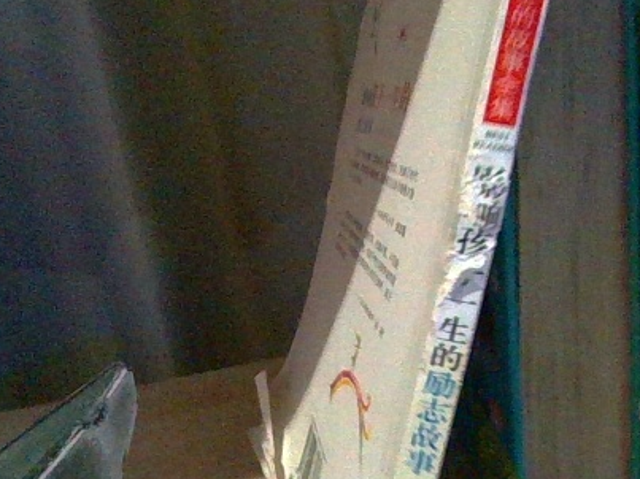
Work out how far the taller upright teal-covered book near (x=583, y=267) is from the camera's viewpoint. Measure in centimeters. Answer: 20.3 centimeters
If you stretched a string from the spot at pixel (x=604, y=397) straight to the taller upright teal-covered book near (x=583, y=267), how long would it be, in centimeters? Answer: 5.0 centimeters
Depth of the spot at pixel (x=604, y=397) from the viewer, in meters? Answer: 0.217 meters
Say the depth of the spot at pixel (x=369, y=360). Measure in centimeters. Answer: 17.9 centimeters
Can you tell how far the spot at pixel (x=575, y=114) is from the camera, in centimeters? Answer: 19.1 centimeters
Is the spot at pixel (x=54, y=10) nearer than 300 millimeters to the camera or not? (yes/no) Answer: no
